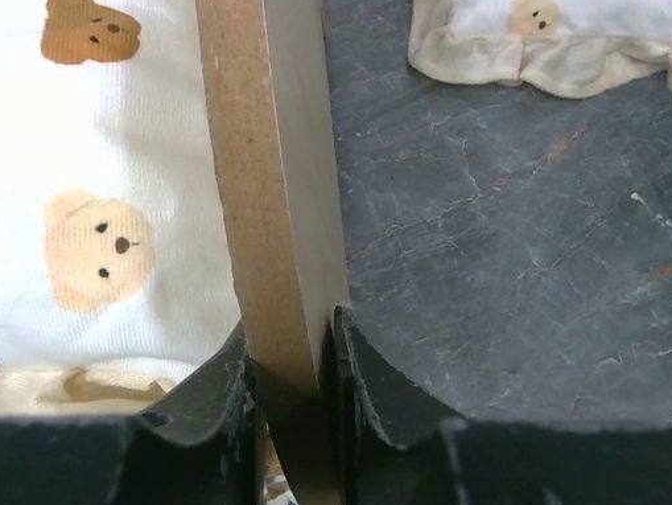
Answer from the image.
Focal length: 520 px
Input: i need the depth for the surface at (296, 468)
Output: Around 4.3 in.
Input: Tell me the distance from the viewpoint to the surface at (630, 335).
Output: Around 12.2 in.
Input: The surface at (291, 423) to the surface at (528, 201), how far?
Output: Around 11.1 in.
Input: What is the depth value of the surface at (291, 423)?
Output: Around 4.1 in.
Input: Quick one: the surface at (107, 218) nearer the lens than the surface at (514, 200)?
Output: Yes.
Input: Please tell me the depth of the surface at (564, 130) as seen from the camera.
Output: Around 14.1 in.
